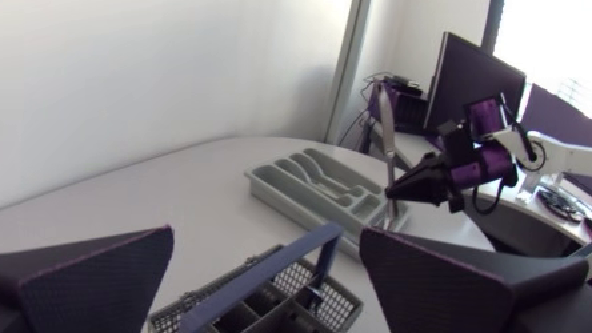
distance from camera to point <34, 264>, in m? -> That's 0.042 m.
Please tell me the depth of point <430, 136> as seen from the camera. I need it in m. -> Roughly 1.511 m.
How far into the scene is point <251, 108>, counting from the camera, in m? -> Roughly 1.055 m from the viewpoint.
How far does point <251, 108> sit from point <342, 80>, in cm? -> I'd say 33.8 cm.
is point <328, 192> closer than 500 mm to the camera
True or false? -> false
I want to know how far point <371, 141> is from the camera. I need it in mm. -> 1650 mm from the camera.
